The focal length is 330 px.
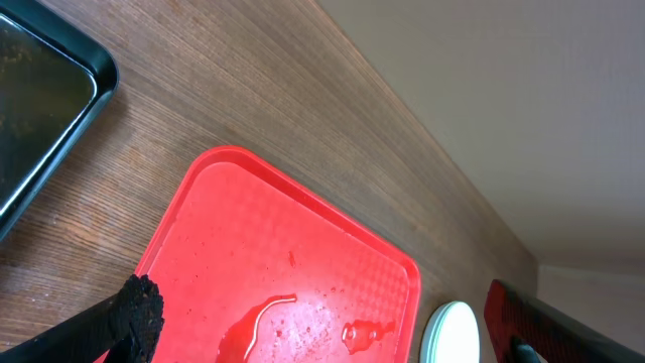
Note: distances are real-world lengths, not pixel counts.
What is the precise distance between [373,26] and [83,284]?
42.9 cm

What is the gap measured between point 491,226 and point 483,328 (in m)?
0.226

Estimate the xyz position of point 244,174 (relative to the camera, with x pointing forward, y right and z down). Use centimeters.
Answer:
(34.3, -8.3, -0.8)

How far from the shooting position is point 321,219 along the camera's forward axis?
1.342ft

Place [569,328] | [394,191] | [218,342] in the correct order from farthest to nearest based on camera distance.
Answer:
[394,191]
[218,342]
[569,328]

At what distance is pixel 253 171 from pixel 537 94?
397mm

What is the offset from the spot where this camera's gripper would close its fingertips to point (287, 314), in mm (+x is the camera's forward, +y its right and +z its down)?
(270, -39, 113)

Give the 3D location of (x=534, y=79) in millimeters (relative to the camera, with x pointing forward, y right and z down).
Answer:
(426, 278, -136)

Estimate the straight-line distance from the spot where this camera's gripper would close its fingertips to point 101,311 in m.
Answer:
0.054

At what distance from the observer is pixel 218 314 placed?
31.2cm

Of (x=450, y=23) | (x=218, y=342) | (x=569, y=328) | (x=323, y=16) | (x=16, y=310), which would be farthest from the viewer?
(x=323, y=16)

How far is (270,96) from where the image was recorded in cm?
37.5

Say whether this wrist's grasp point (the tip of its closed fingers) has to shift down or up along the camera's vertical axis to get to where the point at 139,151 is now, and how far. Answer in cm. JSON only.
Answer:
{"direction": "up", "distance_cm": 6.0}

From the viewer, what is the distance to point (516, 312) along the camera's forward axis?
0.261ft

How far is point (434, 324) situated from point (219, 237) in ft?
1.330

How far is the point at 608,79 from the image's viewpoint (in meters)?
0.391

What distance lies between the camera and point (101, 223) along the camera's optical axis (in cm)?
25.7

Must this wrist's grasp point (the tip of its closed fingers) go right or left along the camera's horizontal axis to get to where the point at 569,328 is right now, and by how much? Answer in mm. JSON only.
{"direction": "right", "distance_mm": 50}

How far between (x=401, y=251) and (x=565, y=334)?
442 mm

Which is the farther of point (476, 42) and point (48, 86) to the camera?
point (476, 42)

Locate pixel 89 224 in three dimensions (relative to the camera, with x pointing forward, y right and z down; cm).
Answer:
(25.1, -18.1, 3.2)

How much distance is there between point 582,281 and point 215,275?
1.012 m

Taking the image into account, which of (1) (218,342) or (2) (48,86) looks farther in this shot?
(1) (218,342)

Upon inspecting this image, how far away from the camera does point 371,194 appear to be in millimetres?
480

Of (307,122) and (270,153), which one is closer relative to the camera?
(270,153)

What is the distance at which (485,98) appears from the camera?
485 mm

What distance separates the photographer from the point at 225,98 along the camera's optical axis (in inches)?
13.27
